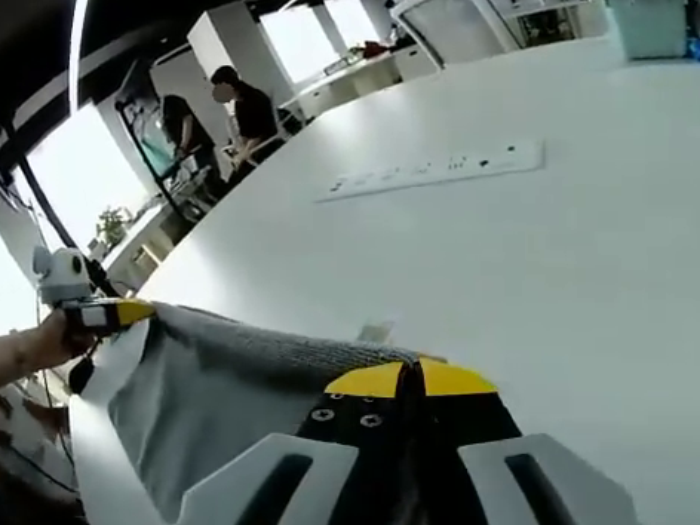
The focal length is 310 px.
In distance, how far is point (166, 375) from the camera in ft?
0.846

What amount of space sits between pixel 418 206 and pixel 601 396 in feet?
0.714

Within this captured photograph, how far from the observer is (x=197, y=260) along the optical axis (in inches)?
19.76

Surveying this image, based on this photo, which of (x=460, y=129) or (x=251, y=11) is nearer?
(x=460, y=129)

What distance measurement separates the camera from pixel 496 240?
195 millimetres

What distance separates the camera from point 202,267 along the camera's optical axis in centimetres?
46.3

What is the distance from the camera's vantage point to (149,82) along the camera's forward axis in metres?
1.300

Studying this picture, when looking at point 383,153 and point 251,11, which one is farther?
point 251,11

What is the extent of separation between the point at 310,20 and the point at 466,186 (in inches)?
237.35

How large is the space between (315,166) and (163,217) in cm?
182.4

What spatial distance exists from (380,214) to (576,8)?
7.588ft

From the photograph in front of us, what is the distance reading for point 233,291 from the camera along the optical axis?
0.343m

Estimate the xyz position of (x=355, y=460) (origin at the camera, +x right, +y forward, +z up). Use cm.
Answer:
(-0.1, 5.9, -4.3)

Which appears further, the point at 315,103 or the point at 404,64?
the point at 315,103

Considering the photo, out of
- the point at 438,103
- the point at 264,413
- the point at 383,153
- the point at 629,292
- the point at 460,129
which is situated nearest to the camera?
the point at 629,292

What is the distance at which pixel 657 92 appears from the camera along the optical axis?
0.608 feet

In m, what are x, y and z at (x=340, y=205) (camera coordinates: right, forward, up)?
(-0.012, 0.360, 0.066)

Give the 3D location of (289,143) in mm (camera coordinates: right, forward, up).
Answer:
(-187, 871, 346)

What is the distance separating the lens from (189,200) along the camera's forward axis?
201.7cm

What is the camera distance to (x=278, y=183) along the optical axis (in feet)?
1.905

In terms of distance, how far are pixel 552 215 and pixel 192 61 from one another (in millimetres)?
5209

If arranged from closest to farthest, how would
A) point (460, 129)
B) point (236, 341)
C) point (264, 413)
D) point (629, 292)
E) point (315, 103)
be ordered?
point (629, 292) < point (264, 413) < point (236, 341) < point (460, 129) < point (315, 103)

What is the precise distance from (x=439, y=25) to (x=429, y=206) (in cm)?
93.3
